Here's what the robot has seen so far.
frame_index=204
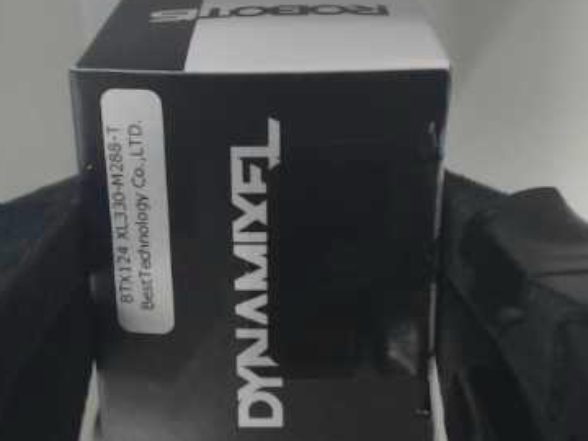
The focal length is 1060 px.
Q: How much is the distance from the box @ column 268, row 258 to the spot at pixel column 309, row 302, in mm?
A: ~8 mm.
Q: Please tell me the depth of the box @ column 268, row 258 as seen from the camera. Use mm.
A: ~137 mm.
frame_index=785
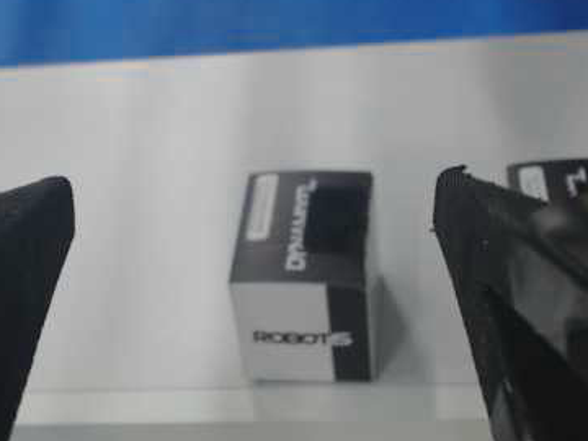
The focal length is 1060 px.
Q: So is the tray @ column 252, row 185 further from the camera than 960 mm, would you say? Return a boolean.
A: False
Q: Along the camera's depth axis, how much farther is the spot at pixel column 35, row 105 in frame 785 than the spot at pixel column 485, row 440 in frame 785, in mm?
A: ~163 mm.
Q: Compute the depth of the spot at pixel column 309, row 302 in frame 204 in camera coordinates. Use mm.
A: ~139 mm.
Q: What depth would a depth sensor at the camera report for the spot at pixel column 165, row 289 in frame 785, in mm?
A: ~445 mm.
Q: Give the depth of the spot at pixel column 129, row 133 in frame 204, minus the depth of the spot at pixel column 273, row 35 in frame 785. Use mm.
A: -582 mm.
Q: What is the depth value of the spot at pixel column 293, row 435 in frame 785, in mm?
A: ~394 mm.
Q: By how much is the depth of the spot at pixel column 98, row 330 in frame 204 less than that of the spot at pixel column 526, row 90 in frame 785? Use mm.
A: 377 mm.
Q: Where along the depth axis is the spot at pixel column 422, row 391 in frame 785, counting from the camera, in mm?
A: ~393 mm.
